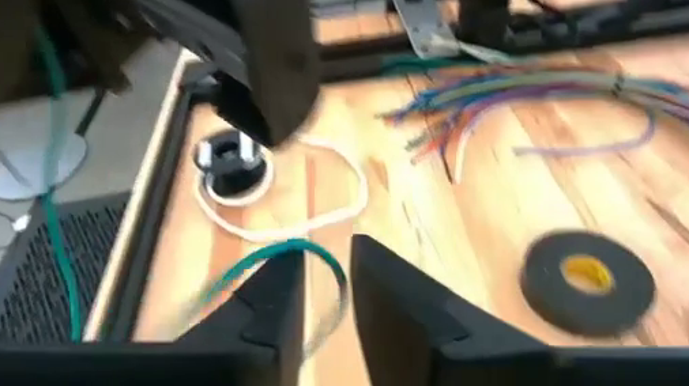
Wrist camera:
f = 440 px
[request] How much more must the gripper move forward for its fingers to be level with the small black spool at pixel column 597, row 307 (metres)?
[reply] It's 0.140 m.
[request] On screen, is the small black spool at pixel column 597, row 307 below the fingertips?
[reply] Yes.
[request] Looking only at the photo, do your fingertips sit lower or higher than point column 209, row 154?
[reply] The fingertips are lower in the photo.
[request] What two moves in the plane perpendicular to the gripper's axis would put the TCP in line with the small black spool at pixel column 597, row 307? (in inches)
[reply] It's 7.3 in to the right and 4.6 in down.
